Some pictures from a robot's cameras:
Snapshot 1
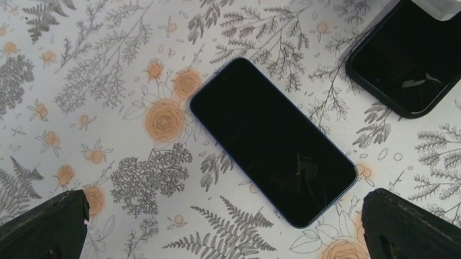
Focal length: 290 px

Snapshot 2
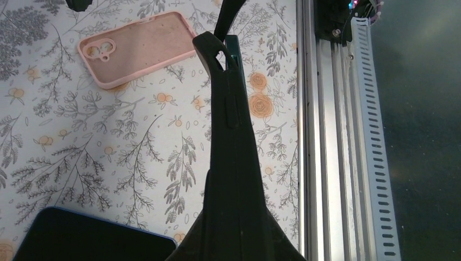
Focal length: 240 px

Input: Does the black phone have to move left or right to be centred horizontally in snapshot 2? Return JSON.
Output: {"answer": "right"}
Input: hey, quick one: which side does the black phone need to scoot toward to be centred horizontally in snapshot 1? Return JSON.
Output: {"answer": "left"}
